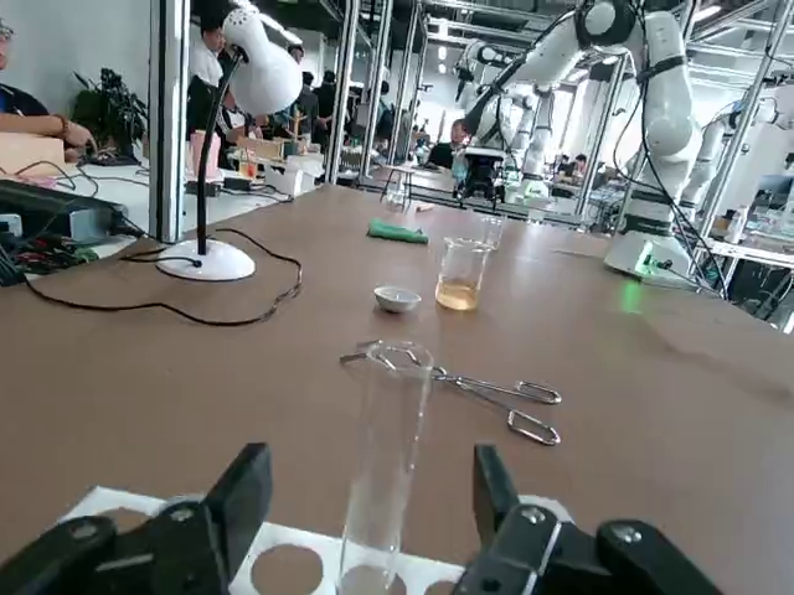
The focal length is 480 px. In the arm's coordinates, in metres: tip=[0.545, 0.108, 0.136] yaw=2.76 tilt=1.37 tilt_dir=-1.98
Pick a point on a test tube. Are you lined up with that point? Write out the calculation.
Test tube: pixel (383, 485)
Going straight down, the gripper lands at: (373, 460)
Offset right in the image: about 0.004 m
Offset up in the image: about -0.022 m
Image right, in the arm's axes = (cos(yaw), sin(yaw)) = (cos(2.76), sin(2.76)) = (-0.928, 0.372)
Image up, in the arm's axes = (-sin(yaw), cos(yaw)) = (-0.372, -0.928)
Move = offset right * image right + offset up * image up = 0.004 * (-0.928, 0.372) + (-0.022) * (-0.372, -0.928) = (0.004, 0.022) m
New position = tip + move = (0.545, 0.108) + (0.004, 0.022) = (0.549, 0.130) m
Length of the move = sqrt(0.004^2 + 0.022^2) = 0.022 m
Lined up (within 0.02 m)? 0.022 >= 0.02, so no
